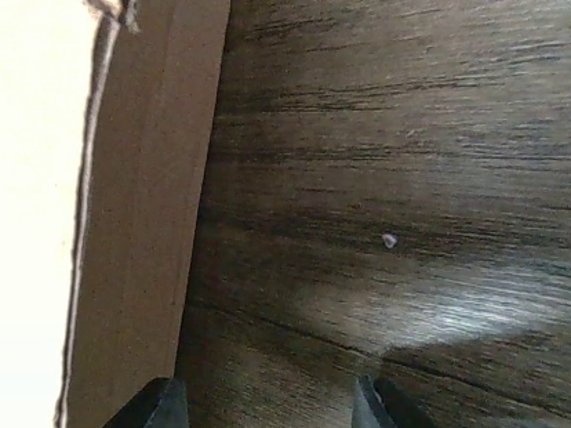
<question>What distance is the point at (535, 405) from the camera at? Use a full sentence.</question>
<answer>By my estimate, the point at (535, 405) is 0.082 m from the camera.</answer>
<question>Checking: how far is the point at (181, 198) from the point at (64, 363)? Use a full sentence.</question>
<answer>The distance separating the point at (181, 198) and the point at (64, 363) is roughly 0.040 m.</answer>
<question>What is the depth value of the point at (159, 93)? Use a full sentence.</question>
<answer>Seen from the camera, the point at (159, 93) lies at a depth of 0.096 m.</answer>
<question>Can you tell how far the point at (181, 198) is from the camera? Use a full sentence.</question>
<answer>The point at (181, 198) appears at a camera distance of 0.114 m.</answer>
<question>Find the depth of the point at (88, 362). Use a full sentence.</question>
<answer>Along the camera's viewing axis, the point at (88, 362) is 0.103 m out.</answer>
<question>How far away does the point at (64, 363) sit from the point where this was shot? Use a full sentence.</question>
<answer>The distance between the lens and the point at (64, 363) is 0.099 m.</answer>
<question>Along the viewing direction, how far away is the point at (170, 356)? Use a full sentence.</question>
<answer>In camera coordinates, the point at (170, 356) has a depth of 0.129 m.</answer>
<question>Give the 3D distance separating the point at (159, 93) and the point at (170, 356). Use a full sentence.</question>
<answer>The vector from the point at (159, 93) to the point at (170, 356) has a length of 0.065 m.</answer>
